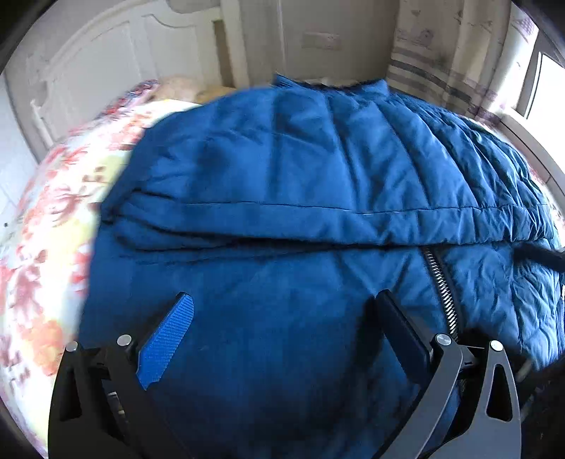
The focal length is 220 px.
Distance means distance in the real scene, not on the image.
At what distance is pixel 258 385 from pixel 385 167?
0.473 feet

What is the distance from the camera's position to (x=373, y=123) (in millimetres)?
150

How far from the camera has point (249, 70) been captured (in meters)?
0.78

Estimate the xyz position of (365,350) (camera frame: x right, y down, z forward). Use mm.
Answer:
(37, 52, 85)

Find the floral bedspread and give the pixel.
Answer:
[46, 212]

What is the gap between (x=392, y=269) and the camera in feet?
0.36

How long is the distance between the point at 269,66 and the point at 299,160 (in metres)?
0.96

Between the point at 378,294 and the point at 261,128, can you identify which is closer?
the point at 378,294

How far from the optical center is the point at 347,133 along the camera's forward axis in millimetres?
144

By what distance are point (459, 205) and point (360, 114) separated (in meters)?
0.11

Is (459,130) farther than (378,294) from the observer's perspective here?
Yes

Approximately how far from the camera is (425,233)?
11.1cm

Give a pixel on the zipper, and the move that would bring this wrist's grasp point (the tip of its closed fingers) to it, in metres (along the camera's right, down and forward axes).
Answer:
(443,282), offset (0.092, -0.007, -0.030)

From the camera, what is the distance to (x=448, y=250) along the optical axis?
109mm

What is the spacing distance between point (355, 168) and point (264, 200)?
61 mm

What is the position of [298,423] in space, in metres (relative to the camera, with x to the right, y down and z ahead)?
(0.006, 0.085, 0.071)

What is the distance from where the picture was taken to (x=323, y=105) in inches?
6.58

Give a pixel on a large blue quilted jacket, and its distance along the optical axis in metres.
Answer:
(283,159), 0.131 metres

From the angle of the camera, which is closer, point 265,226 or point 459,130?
point 265,226

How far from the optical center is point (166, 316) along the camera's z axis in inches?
3.12

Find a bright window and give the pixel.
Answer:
(544, 92)
